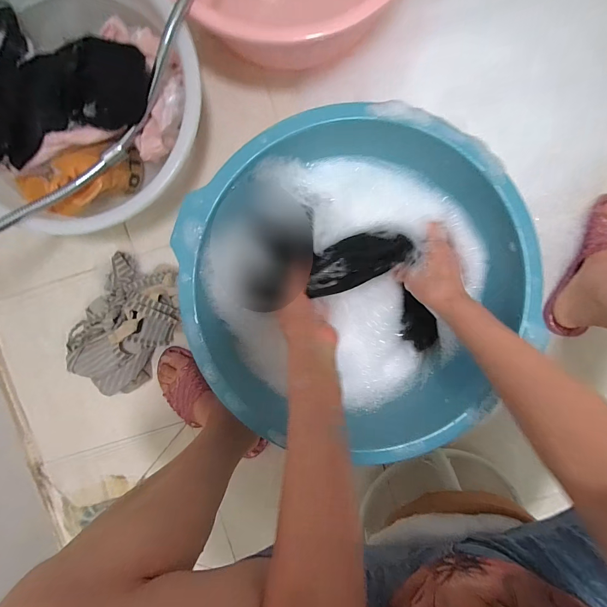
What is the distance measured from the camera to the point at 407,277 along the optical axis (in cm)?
42.1

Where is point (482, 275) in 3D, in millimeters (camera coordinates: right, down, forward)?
(219, -34, 412)

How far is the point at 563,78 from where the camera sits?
494 millimetres

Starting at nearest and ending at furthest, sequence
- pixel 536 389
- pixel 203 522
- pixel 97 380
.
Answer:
pixel 536 389, pixel 203 522, pixel 97 380

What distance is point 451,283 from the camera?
38.2 centimetres

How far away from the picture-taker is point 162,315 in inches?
21.06

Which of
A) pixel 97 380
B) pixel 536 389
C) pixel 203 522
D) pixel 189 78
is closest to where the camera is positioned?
pixel 536 389

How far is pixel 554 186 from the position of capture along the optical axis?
0.52 metres

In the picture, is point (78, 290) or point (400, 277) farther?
point (78, 290)

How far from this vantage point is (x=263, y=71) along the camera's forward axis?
53.4 centimetres

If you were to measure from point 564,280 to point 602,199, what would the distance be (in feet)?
0.43

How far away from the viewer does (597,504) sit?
0.22m

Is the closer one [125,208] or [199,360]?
[199,360]

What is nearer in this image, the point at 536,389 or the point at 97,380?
the point at 536,389

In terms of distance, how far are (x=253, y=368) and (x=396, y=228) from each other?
0.26 metres

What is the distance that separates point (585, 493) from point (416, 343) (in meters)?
0.29

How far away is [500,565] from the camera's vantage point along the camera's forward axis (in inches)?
12.03

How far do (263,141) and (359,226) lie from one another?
0.495ft

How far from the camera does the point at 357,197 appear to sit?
1.403 feet

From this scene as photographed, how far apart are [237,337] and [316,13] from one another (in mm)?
582

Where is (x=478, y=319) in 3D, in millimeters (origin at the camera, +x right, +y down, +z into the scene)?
(180, 16, 344)

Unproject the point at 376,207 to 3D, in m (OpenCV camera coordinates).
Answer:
(0.093, -0.122, 0.428)

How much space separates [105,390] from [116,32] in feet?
1.65
